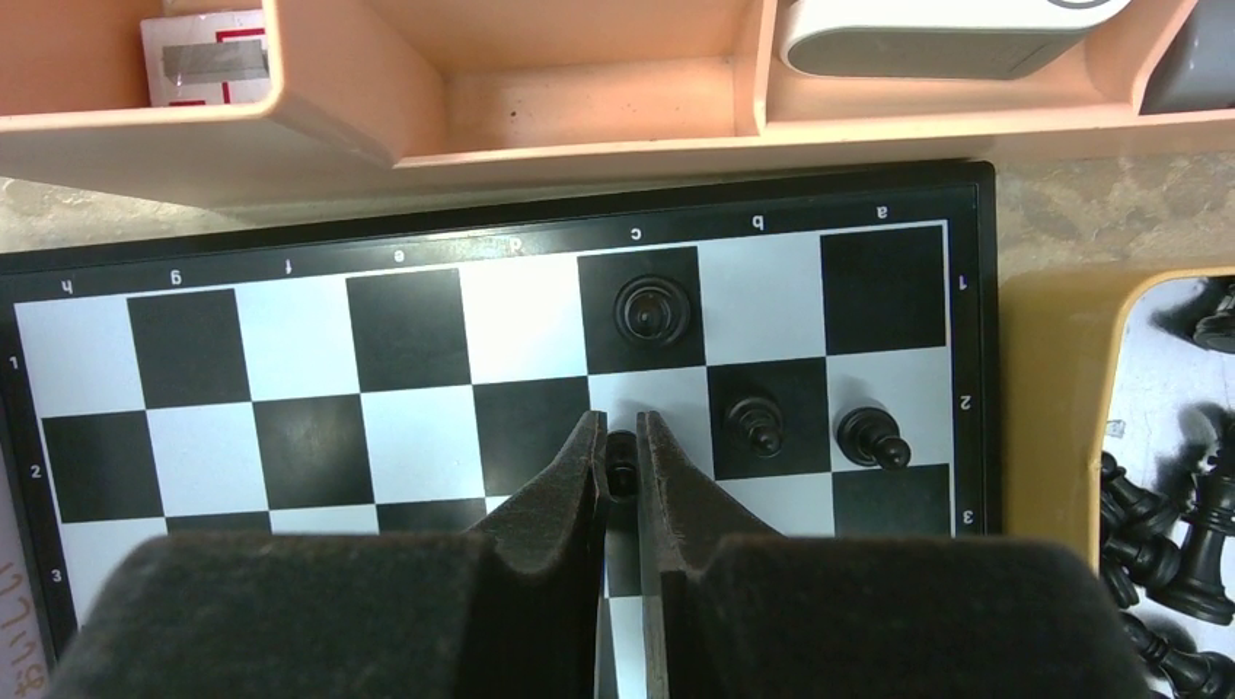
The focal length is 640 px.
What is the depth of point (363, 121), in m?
0.120
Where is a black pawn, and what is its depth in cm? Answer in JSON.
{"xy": [868, 433], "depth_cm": 15.8}
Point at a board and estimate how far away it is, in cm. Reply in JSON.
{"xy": [324, 377], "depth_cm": 17.2}
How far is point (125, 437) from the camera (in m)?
0.177
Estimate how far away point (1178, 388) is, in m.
0.177
